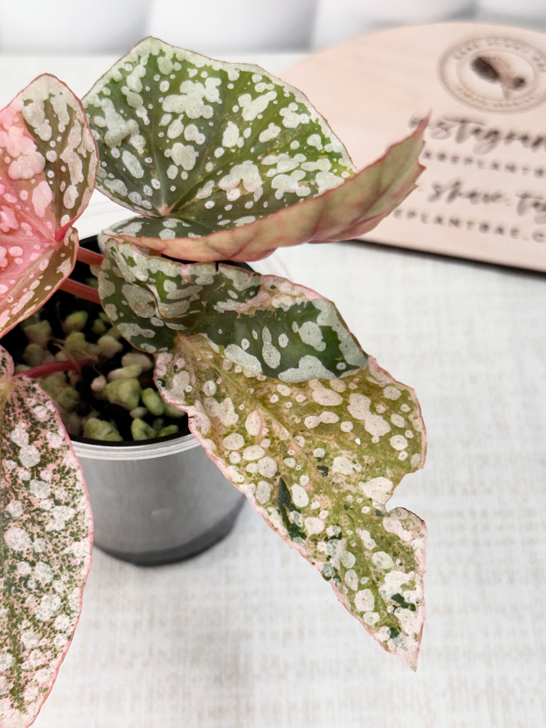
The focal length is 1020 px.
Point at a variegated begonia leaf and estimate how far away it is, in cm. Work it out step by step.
Pixel: (288, 420)
Endpoints: (110, 242), (422, 624)
Apparent span = √((422 − 110)² + (624 − 242)²) = 493 px
Real span ≈ 13.0 cm
Distance = focal length × real span / apparent span = 1020 × 13.0 / 493 = 26.9 cm
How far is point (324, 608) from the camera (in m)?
0.384
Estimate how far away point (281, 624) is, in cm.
38.1
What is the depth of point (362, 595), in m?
0.261
